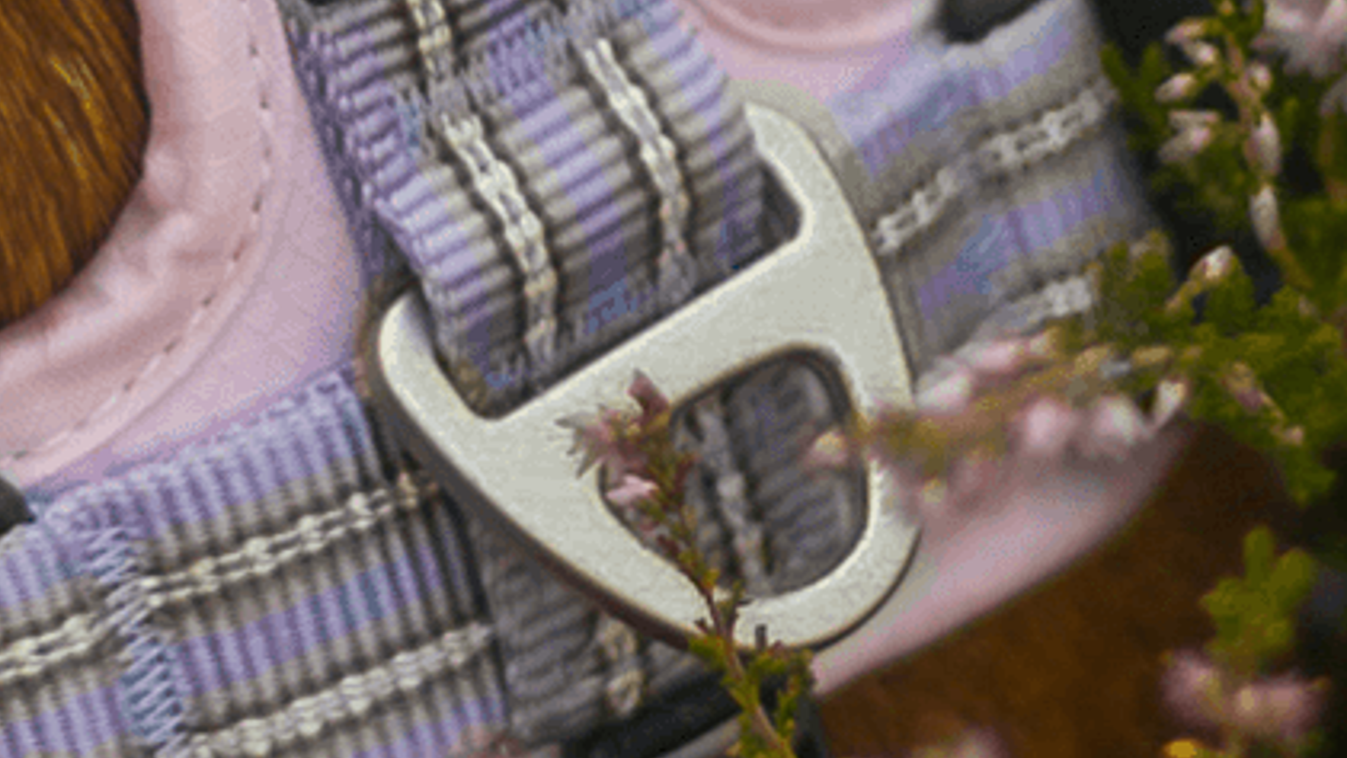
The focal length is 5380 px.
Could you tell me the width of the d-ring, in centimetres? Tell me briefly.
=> Roughly 3.3 cm.
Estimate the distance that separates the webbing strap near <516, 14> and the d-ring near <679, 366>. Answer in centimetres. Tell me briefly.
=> Somewhere around 2.4 cm.
